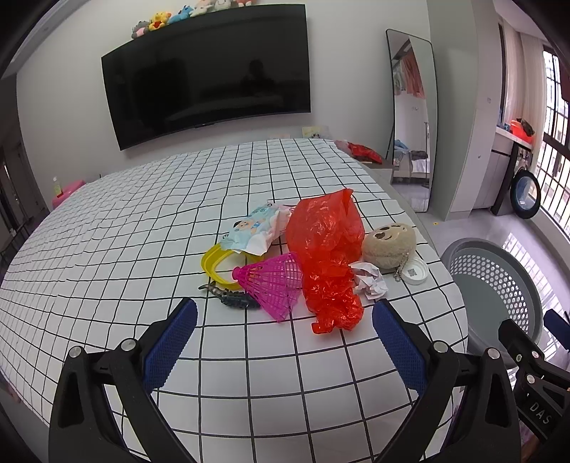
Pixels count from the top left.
Q1. I need to know which is nearer the camera, the checked bed at x=143, y=232 or the crumpled white paper ball at x=369, y=283.
A1. crumpled white paper ball

Q2. distance camera the red plastic bag at x=326, y=249
[cm] Leave out the unit.
A2. 21.4

Q3. Depth to the wet-wipe packet at x=255, y=228, please. [cm] Leave out the unit.
A3. 24.5

Q4. What's the range from the camera to the TV at x=207, y=75 in cm? Leave out the unit.
A4. 101.3

Q5. What's nearer the camera in this picture, the surface at x=296, y=68 or the beige plush toy at x=388, y=244?
A5. beige plush toy at x=388, y=244

Q6. does the pink shuttlecock at x=274, y=283 exceed 50 cm in distance from the camera
True or false?
A6. False

Q7. Tell me the distance from the viewpoint to the white lid at x=415, y=272. [cm] Leave out the unit.
A7. 24.1

Q8. From where the camera sits, does the surface at x=343, y=216 lie nearer than the surface at x=126, y=160? True or false?
A8. True

